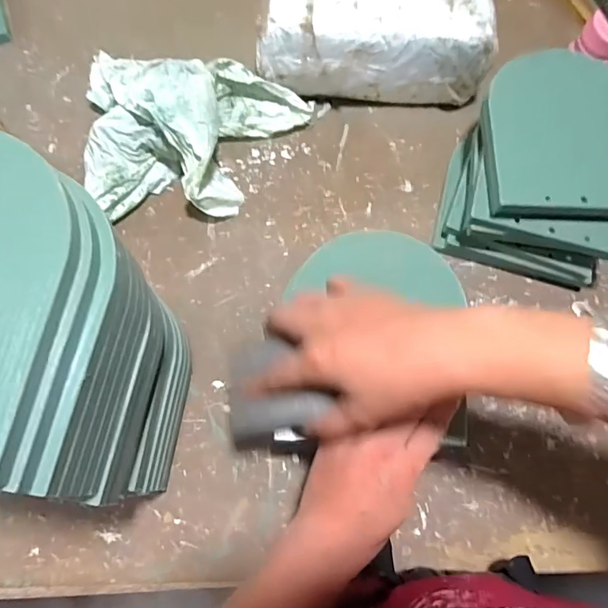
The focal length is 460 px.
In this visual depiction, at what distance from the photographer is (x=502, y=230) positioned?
0.44 meters

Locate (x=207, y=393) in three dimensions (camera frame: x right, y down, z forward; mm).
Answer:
(-92, 87, 432)

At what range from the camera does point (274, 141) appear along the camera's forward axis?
0.54 m

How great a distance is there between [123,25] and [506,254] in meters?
0.54

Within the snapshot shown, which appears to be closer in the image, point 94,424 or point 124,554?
point 94,424

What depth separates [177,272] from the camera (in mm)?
478

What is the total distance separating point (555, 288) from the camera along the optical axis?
48.5 centimetres

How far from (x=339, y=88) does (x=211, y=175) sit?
17.4 centimetres

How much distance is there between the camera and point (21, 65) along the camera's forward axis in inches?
22.41

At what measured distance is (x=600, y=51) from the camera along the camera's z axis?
492 millimetres

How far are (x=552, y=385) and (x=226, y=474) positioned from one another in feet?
0.95

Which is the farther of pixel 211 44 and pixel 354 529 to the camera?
pixel 211 44

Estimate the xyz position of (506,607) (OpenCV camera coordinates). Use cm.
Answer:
(9.8, 14.7, 21.0)

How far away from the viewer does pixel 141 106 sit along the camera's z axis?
0.46 m

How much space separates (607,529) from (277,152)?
1.645 feet

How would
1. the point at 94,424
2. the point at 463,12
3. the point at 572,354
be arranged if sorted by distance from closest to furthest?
the point at 572,354
the point at 94,424
the point at 463,12

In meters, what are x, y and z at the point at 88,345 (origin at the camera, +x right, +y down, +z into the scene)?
(-0.110, 0.022, 0.234)

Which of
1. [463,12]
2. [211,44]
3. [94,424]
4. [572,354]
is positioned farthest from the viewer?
[211,44]

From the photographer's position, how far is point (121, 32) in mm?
600

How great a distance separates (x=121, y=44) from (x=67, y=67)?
7.3 cm

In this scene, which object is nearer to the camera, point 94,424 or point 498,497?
point 94,424

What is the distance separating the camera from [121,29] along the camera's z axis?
602 millimetres

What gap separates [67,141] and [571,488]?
0.64 meters
